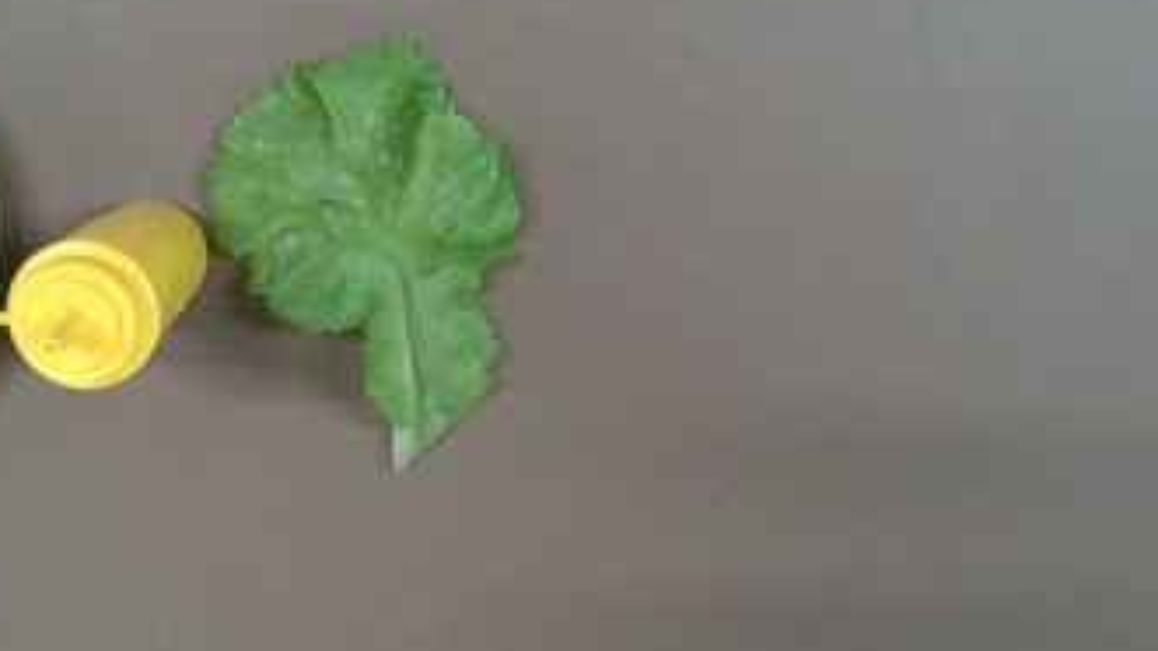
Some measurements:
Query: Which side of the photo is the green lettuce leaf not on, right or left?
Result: right
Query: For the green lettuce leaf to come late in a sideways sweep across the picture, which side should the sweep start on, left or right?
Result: right
